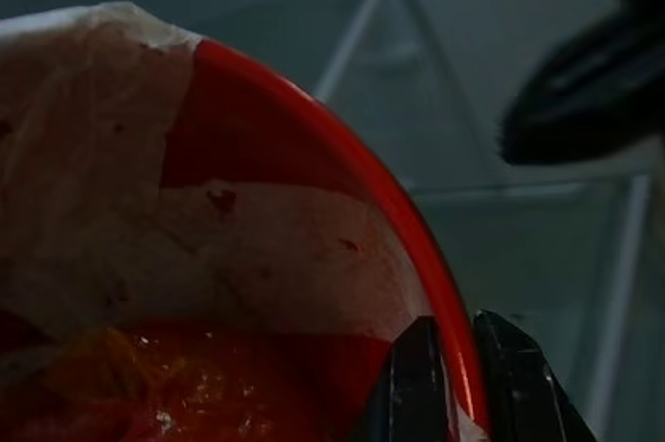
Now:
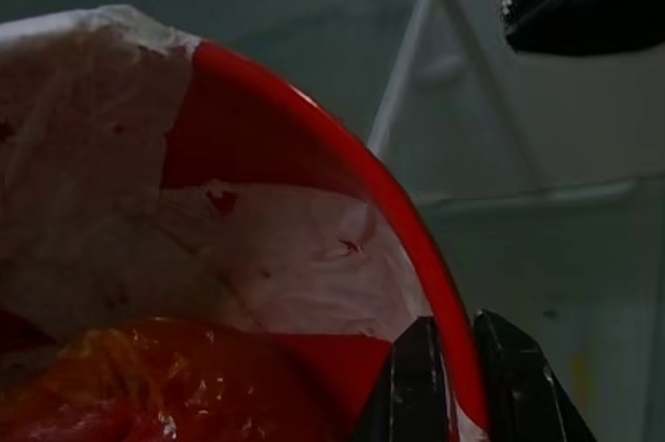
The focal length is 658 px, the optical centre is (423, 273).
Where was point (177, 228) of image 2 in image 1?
moved
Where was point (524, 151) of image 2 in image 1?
[480, 145]
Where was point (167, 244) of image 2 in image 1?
moved
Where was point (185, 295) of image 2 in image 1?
moved
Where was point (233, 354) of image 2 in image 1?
moved
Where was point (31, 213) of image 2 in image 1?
moved
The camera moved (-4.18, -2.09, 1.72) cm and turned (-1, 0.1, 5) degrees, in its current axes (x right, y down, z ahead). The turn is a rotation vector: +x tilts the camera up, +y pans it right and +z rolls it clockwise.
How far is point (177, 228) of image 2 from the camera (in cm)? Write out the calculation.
In image 1: it moved, so can't triangulate
Depth by eye ≈ 13.3 cm
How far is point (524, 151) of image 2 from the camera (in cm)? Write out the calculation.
In image 1: (480, 145)
Lens distortion: small
With the camera's turn undone = (480, 145) rotated by (1, -0.1, -5) degrees = (467, 129)
Parallax in x = 467 − 524 = -57 px
Pixels from centre = 467 − 423 = 44 px
Depth = (focal length × move right − pixels from centre × move ahead) / parallax = (658 × (-4.18) − 44 × 1.72) / (-57) = (-2750.44 − 75.68) / (-57) = -2826.12 / (-57) = 49.6 cm
